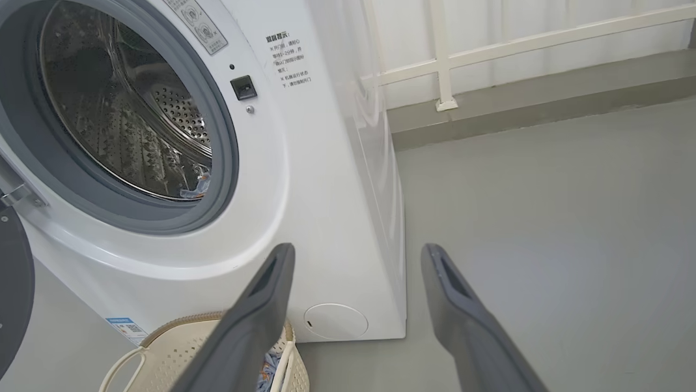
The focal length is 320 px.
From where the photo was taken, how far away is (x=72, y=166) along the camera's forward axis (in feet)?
1.48

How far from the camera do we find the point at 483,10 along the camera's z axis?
3.176 feet

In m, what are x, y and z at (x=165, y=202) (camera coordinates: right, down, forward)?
(-0.275, 0.010, 0.482)

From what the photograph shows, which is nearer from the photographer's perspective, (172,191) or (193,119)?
(172,191)

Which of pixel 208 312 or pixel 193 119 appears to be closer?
pixel 208 312

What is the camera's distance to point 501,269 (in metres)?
0.60

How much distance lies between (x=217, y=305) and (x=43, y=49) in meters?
0.42

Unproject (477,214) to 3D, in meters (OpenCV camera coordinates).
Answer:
(0.299, 0.043, 0.746)

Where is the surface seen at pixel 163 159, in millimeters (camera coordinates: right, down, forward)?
(-322, -63, 558)

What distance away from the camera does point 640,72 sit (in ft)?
3.13

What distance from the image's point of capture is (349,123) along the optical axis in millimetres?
338

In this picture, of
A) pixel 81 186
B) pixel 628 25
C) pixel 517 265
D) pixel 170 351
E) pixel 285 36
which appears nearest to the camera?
pixel 285 36

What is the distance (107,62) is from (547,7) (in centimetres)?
112.3

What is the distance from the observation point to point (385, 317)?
1.594 feet

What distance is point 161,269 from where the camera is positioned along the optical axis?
0.50 metres

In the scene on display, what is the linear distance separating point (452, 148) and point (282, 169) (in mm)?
780

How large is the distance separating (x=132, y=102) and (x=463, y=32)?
92.9 centimetres

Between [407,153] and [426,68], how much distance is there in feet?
0.89

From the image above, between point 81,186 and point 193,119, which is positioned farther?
point 193,119

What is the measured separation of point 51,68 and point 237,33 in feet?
1.08

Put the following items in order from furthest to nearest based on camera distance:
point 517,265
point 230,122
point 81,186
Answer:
point 517,265
point 81,186
point 230,122

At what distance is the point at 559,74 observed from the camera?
43.35 inches

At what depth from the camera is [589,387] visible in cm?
40.9
